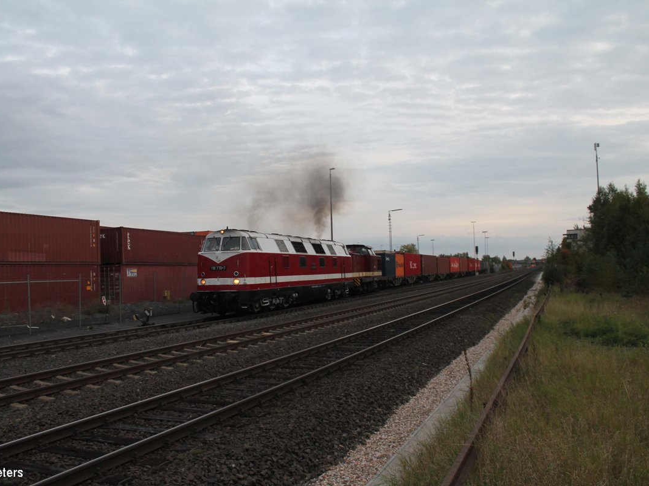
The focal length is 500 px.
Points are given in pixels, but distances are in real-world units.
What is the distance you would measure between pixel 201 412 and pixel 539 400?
4798mm

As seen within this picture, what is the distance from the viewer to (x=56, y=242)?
82.4 ft

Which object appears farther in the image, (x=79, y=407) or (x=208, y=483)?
(x=79, y=407)

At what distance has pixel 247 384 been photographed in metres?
8.84

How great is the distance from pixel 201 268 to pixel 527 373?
1456 cm

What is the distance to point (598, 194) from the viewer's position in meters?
45.0

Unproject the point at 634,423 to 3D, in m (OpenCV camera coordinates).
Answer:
(3.53, 2.07, 5.69)

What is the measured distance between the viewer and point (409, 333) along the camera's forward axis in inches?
580

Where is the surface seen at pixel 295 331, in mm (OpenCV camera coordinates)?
(-907, 2745, 15325)

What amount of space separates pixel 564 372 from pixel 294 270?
52.9 ft

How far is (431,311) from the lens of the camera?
2165cm

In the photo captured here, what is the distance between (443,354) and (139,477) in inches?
347

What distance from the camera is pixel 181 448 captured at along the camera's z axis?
5773 millimetres

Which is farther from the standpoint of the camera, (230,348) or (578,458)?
(230,348)

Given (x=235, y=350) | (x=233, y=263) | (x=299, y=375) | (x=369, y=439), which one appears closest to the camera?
(x=369, y=439)

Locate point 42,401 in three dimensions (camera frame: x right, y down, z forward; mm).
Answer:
(-4509, 2543, 7856)

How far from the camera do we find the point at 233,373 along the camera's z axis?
9.07 metres

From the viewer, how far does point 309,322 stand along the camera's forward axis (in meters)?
17.8

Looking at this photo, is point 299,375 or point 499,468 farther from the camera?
point 299,375

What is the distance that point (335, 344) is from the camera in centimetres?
1293

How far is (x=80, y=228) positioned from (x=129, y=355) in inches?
710

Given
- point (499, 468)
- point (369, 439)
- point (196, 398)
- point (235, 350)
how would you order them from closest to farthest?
point (499, 468)
point (369, 439)
point (196, 398)
point (235, 350)

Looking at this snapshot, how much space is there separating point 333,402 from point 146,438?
3.03 m
